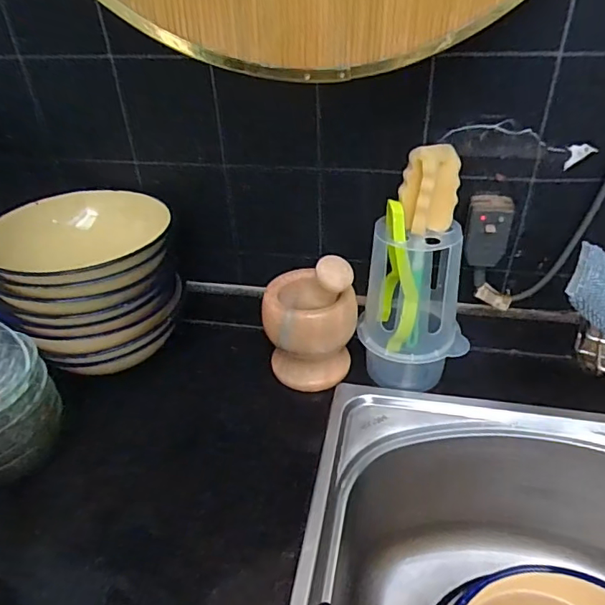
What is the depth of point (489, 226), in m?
0.50
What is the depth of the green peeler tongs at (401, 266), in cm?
52.1
